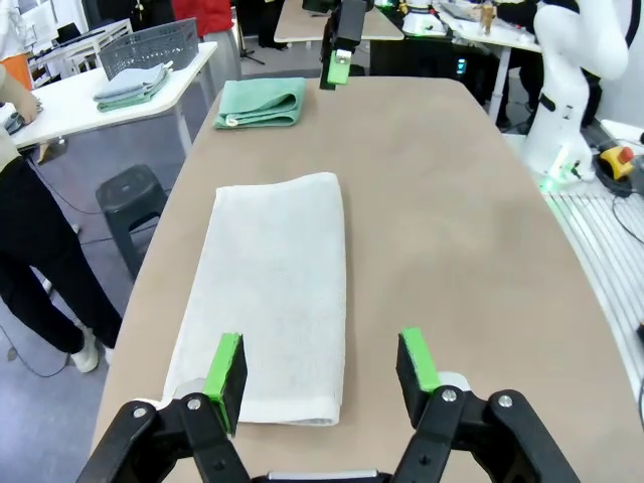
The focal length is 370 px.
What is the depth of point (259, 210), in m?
0.51
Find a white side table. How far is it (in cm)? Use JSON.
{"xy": [61, 102], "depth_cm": 97.3}
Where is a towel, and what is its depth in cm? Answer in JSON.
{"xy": [267, 288], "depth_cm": 41.7}
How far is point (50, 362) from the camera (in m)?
1.26
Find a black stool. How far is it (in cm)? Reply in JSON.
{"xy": [132, 196], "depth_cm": 130.4}
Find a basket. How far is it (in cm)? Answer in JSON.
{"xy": [152, 47], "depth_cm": 90.7}
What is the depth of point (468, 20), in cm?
170.0
